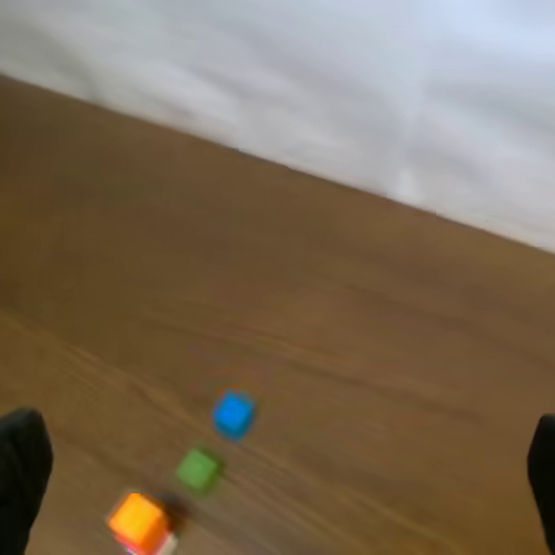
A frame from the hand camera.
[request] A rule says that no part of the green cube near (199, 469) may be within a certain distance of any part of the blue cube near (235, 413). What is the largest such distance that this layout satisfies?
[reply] 20 mm
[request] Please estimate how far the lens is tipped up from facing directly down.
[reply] 40 degrees
